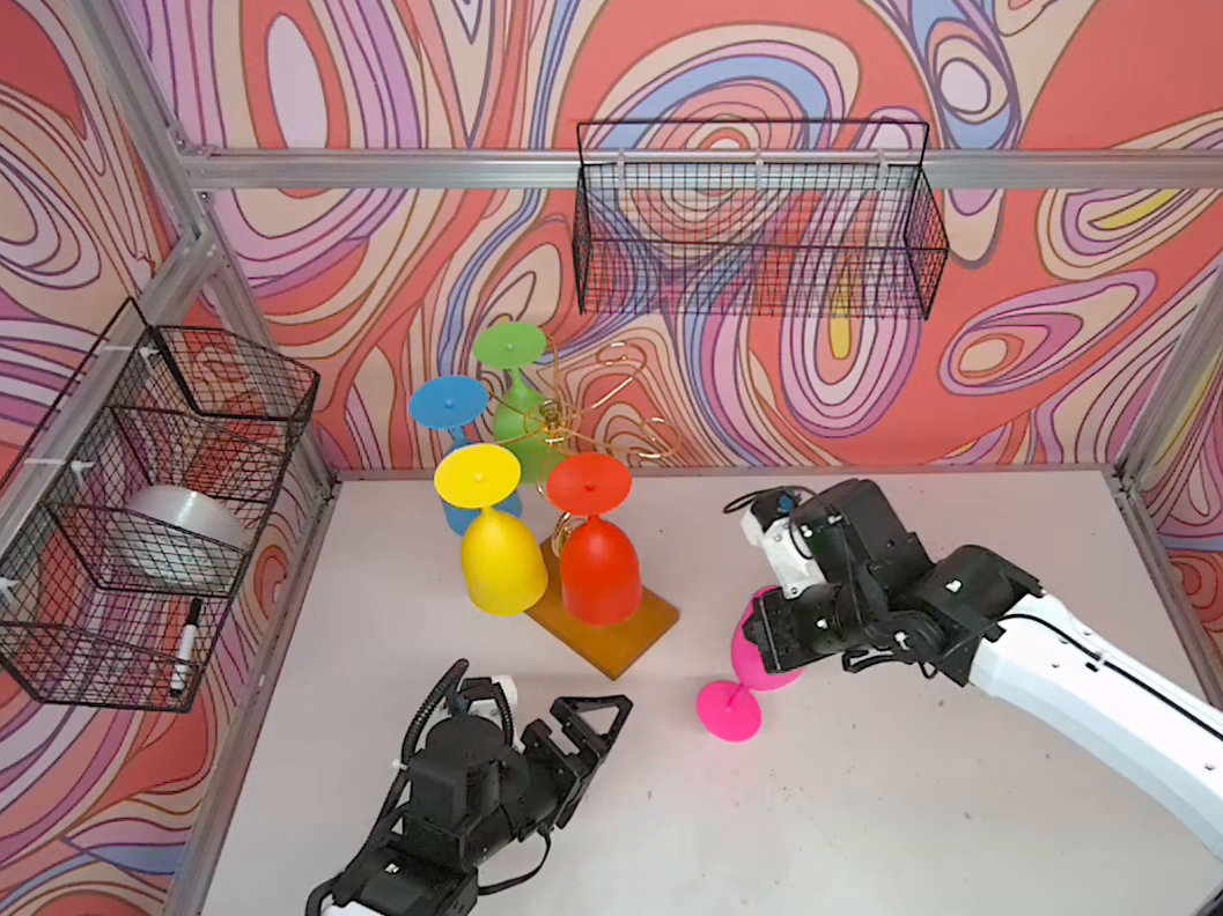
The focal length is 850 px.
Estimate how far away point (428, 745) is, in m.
0.622
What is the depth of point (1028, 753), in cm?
95.5
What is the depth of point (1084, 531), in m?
1.173
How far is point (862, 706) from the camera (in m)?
0.992
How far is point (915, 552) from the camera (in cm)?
60.5
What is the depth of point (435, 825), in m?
0.616
